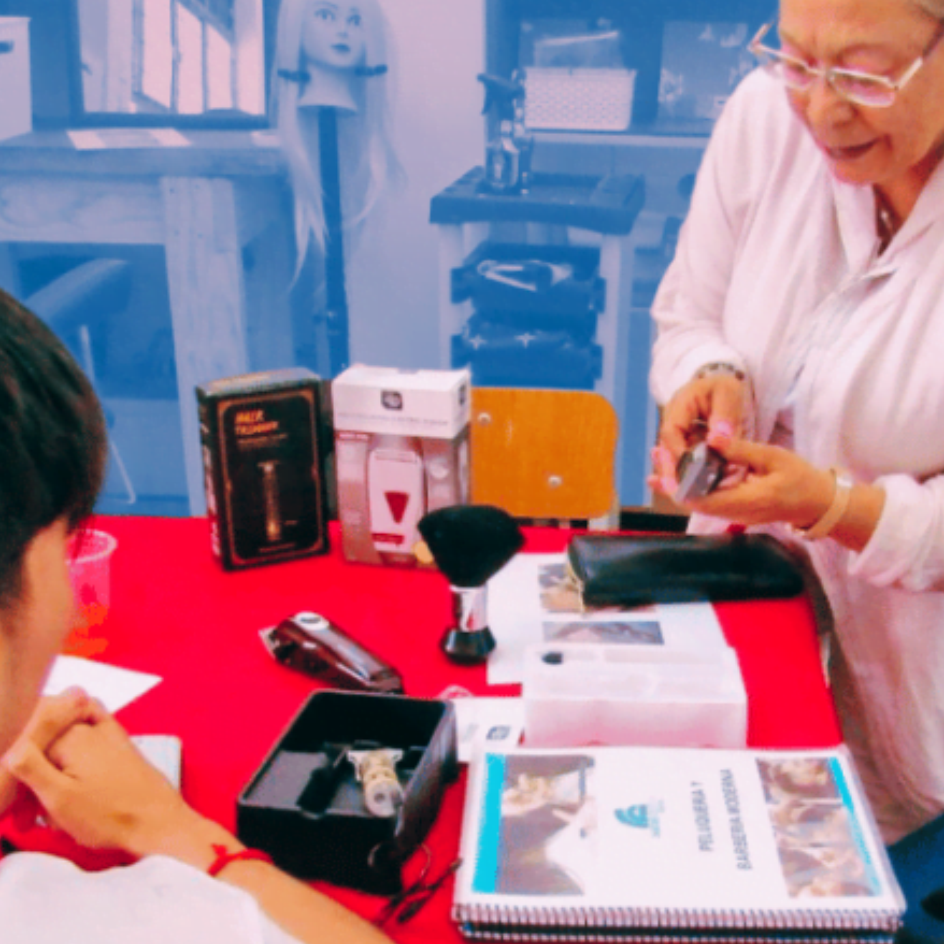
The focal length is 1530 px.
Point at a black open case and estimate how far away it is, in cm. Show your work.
Position in the image: (332, 792)
Edges: (272, 854), (448, 704)
Apparent size = sqrt((448 - 272)^2 + (854 - 704)^2) = 231 px
Actual size ≈ 15.6 cm
Distance = focal length * actual size / apparent size = 1530 * 15.6 / 231 = 103.3 cm
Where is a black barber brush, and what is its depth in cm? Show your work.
Position in the image: (469, 570)
Edges: (467, 663), (472, 506)
Apparent size = sqrt((472 - 467)^2 + (663 - 506)^2) = 157 px
Actual size ≈ 12.3 cm
Distance = focal length * actual size / apparent size = 1530 * 12.3 / 157 = 119.9 cm
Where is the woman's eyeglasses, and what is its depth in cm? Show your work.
Position in the image: (837, 76)
Edges: (749, 50), (908, 80)
Apparent size = sqrt((908 - 749)^2 + (80 - 50)^2) = 162 px
Actual size ≈ 13.1 cm
Distance = focal length * actual size / apparent size = 1530 * 13.1 / 162 = 123.7 cm
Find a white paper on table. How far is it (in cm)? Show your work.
Position in the image: (581, 626)
Edges: (487, 609), (723, 633)
Apparent size = sqrt((723 - 487)^2 + (633 - 609)^2) = 237 px
Actual size ≈ 19.9 cm
Distance = focal length * actual size / apparent size = 1530 * 19.9 / 237 = 128.5 cm
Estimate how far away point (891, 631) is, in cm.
137.9
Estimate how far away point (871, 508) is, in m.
1.272
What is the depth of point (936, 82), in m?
1.226
